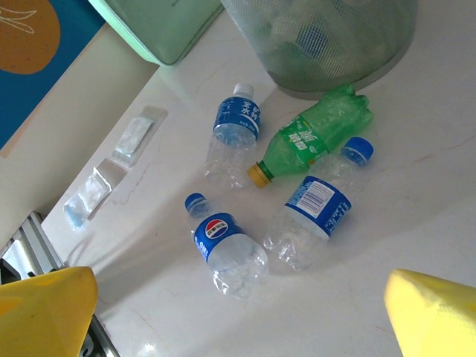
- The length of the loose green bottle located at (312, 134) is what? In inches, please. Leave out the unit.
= 6.2
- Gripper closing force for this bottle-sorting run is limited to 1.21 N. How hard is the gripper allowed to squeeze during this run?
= The gripper may squeeze with up to 1.21 N of force.
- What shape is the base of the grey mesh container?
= Round
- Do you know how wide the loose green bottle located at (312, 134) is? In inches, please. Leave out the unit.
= 2.1
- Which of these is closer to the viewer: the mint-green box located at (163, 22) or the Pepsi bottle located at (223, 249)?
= Pepsi bottle
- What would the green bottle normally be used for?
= It is normally used for holding a drink.
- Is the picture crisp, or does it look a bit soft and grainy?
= A bit soft and grainy
